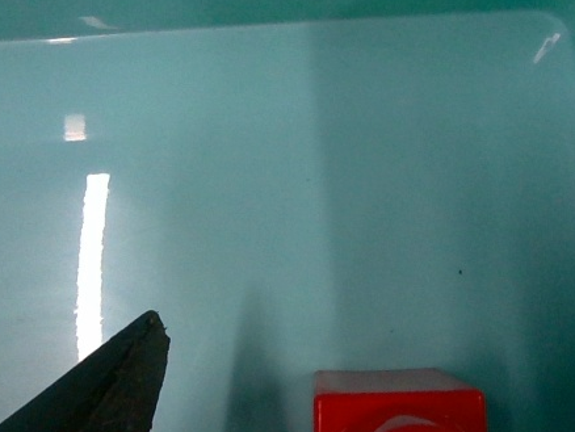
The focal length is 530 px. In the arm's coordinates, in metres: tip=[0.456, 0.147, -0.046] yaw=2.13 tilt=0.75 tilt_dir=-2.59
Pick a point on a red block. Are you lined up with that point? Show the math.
Red block: pixel (398, 431)
Going straight down, the gripper lands at: (373, 309)
Error right in the image ≈ 0.001 m
Error up in the image ≈ -0.017 m
Image right, in the arm's axes = (cos(yaw), sin(yaw)) = (cos(2.13), sin(2.13)) = (-0.531, 0.848)
Image up, in the arm's axes = (-sin(yaw), cos(yaw)) = (-0.848, -0.531)
Move = error right × image right + error up × image up = 0.001 × (-0.531, 0.848) + (-0.017) × (-0.848, -0.531) = (0.014, 0.010) m
Target = tip + move = (0.456, 0.147) + (0.014, 0.010) = (0.470, 0.157) m
Length of the move = √(0.014² + 0.010²) = 0.017 m
Lined up (within 0.02 m)? 0.017 < 0.02, so yes
